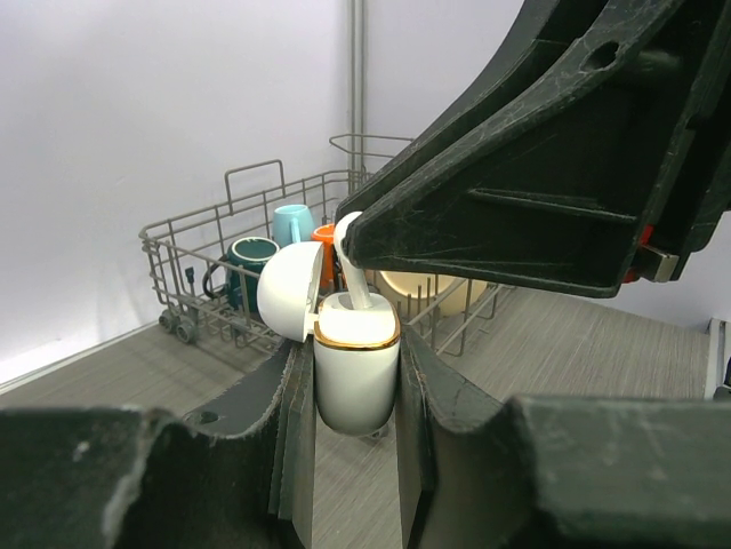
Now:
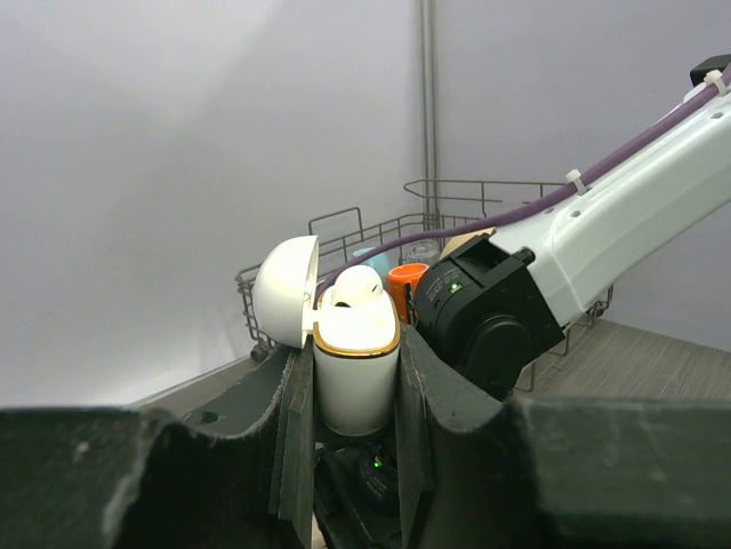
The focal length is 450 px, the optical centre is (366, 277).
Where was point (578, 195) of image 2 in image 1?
moved
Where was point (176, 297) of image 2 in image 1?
[65, 256]
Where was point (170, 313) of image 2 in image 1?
[59, 274]
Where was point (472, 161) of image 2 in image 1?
[401, 117]
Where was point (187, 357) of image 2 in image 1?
[83, 324]
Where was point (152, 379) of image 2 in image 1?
[38, 350]
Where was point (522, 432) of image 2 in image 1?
on the gripper
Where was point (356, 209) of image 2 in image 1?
[278, 162]
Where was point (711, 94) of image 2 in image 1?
moved
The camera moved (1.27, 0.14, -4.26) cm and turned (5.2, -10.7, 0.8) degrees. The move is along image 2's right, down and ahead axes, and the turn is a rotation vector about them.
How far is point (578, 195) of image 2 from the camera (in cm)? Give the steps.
Same point in image 1: it moved, so can't triangulate
Depth ≈ 25.9 cm
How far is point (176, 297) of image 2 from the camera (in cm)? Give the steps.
Same point in image 1: (65, 256)
Lens distortion: small
Corrected for the turn = (65, 256) rotated by (-5.2, 10.7, -0.8) degrees = (174, 300)
Shift in y = 300 − 297 = 3 px, too small to triangulate
Depth ≈ 71.4 cm
